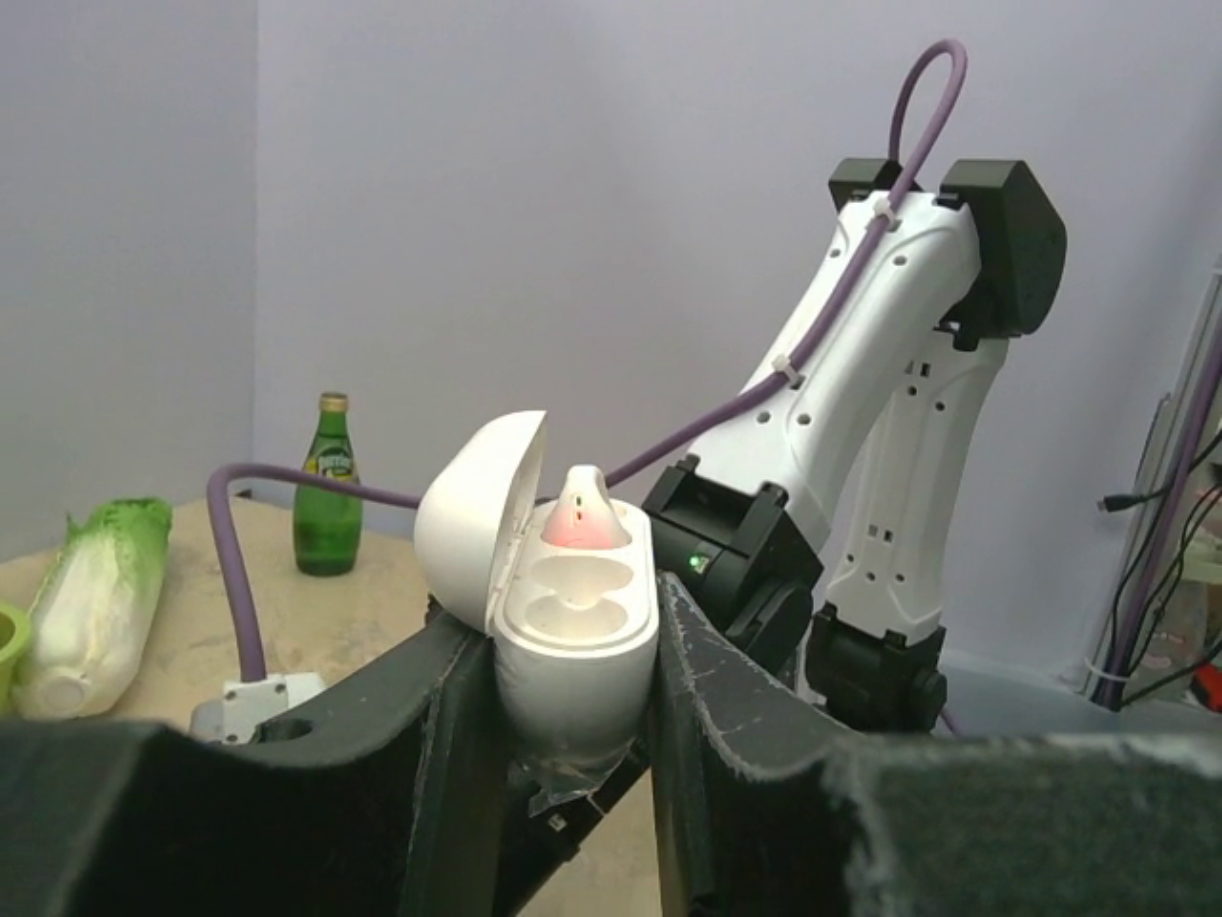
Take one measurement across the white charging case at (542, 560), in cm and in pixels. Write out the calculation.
Actual span ≈ 5.0 cm
Edges: (471, 437), (638, 727)
Span in the image = √((638 - 471)² + (727 - 437)²) = 335 px
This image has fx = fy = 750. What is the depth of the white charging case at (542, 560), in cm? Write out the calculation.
Distance from the camera = focal length · actual span / span in the image = 750 · 5.0 / 335 = 11.2 cm
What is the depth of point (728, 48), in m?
0.726
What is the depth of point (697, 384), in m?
0.807
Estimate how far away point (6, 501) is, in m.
0.690
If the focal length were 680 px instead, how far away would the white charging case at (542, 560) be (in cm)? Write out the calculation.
Distance from the camera = focal length · actual span / span in the image = 680 · 5.0 / 335 = 10.1 cm
